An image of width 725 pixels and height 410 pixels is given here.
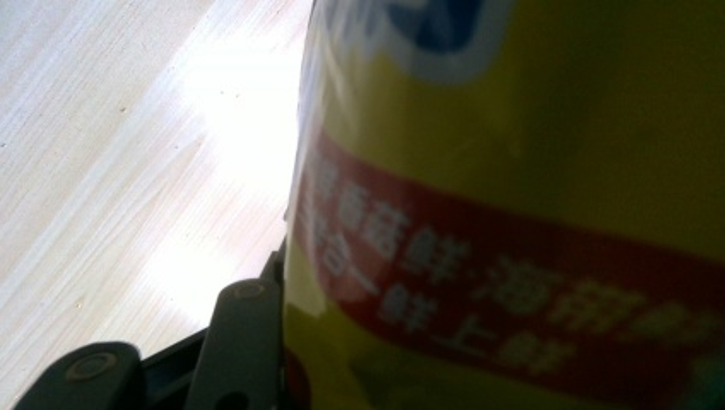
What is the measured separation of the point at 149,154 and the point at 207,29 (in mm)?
83

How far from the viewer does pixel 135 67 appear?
0.645 ft

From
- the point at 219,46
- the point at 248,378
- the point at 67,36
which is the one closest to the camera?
the point at 248,378

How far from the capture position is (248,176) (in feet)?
0.992

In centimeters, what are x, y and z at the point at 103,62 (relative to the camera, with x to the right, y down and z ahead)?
(-12.8, -7.1, 18.3)

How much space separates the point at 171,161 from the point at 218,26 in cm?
9.0

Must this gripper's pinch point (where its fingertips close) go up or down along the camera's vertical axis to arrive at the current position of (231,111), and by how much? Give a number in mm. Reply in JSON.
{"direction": "up", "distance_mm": 71}

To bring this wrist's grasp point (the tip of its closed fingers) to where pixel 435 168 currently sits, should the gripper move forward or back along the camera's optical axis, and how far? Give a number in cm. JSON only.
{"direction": "back", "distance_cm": 6.3}

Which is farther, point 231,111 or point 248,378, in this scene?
point 231,111

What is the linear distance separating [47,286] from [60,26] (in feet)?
0.512

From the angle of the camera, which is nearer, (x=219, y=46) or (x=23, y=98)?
(x=23, y=98)

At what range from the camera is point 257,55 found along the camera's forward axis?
0.825ft

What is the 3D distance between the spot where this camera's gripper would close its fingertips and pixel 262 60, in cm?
19.5

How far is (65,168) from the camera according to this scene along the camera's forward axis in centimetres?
19.8

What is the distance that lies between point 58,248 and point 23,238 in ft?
0.063

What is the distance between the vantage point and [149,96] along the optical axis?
0.689 ft

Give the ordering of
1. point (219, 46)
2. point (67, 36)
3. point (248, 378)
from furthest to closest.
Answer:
point (219, 46) > point (67, 36) > point (248, 378)

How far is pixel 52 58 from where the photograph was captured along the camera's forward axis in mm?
165

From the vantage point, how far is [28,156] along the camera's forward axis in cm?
18.3

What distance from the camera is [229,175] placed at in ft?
0.938

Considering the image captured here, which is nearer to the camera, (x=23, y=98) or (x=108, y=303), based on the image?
(x=23, y=98)

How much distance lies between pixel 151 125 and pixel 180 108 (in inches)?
0.78

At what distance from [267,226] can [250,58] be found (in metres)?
0.161

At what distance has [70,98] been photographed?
181 millimetres

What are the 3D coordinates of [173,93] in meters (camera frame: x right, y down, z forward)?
(-0.112, -0.067, 0.220)

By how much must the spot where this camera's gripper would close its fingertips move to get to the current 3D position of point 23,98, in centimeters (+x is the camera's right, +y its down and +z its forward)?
(-16.1, -5.4, 5.3)

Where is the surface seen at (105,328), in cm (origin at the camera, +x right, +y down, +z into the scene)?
(-18.9, 9.1, 27.1)
